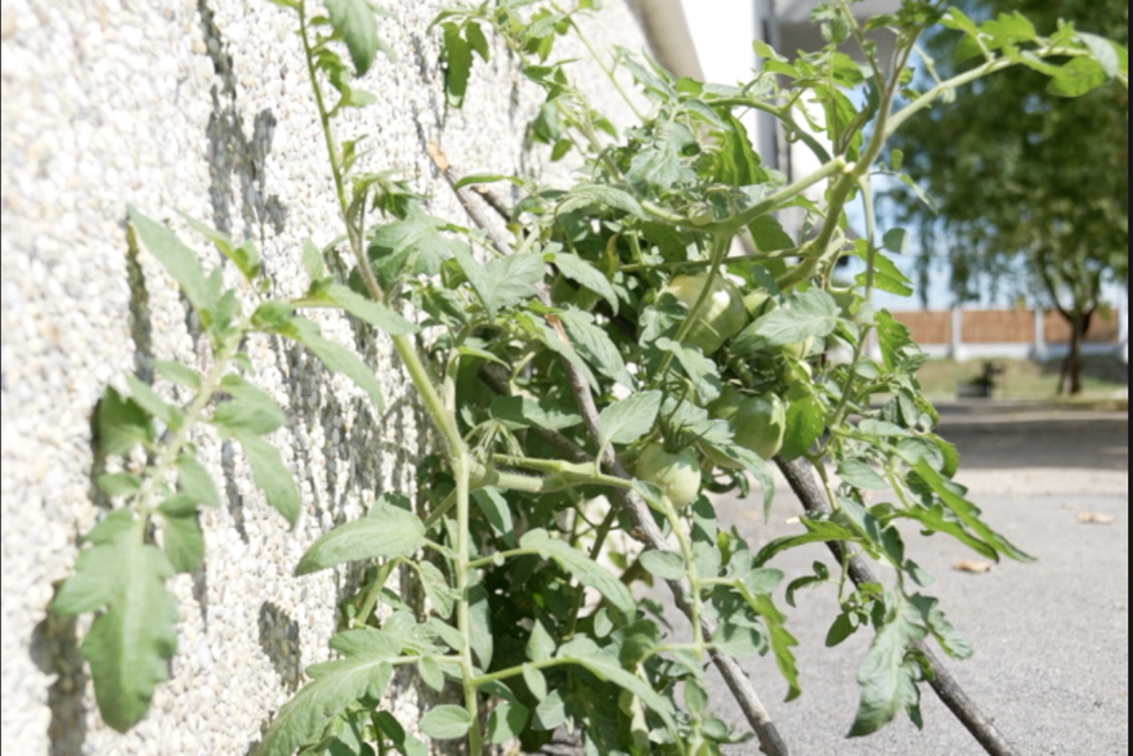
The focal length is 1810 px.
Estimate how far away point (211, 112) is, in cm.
111.4
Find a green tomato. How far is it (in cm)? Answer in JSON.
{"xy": [713, 309], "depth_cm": 134.4}
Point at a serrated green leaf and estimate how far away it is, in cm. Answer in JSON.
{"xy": [124, 617], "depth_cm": 91.8}
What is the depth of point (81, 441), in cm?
97.3
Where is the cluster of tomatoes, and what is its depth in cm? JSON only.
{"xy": [730, 402], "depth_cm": 134.4}
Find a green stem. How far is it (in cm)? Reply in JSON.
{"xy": [755, 209], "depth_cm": 121.6}
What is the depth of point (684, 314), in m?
1.333
